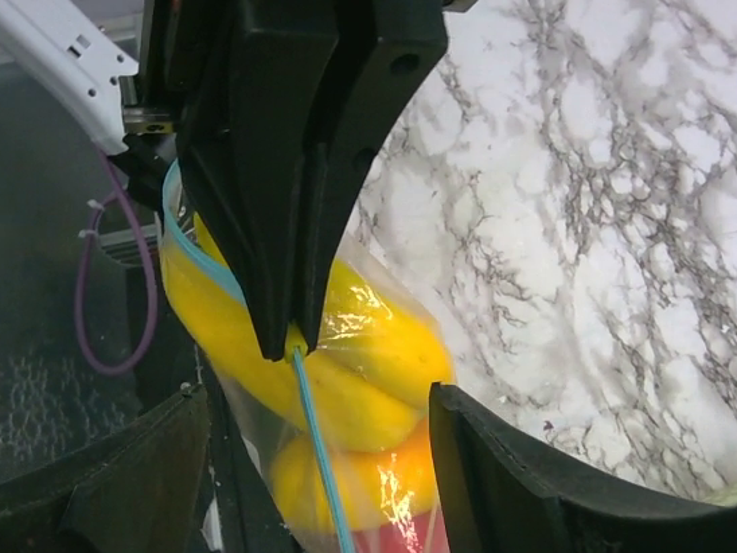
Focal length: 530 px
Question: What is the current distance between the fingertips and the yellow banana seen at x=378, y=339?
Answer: approximately 6.6 centimeters

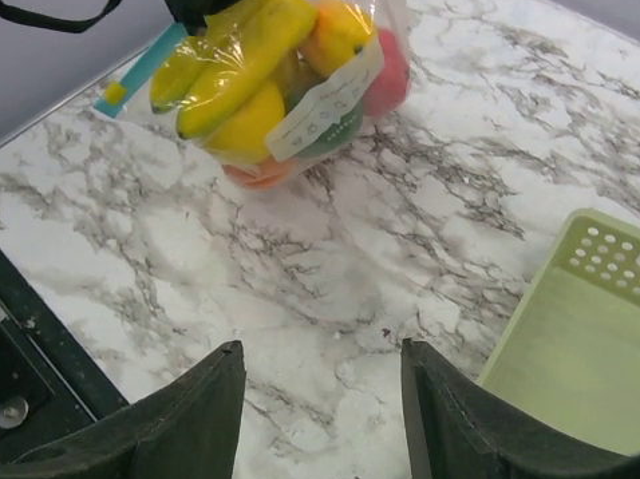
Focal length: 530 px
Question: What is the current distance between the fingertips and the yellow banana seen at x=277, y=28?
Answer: approximately 30.7 centimeters

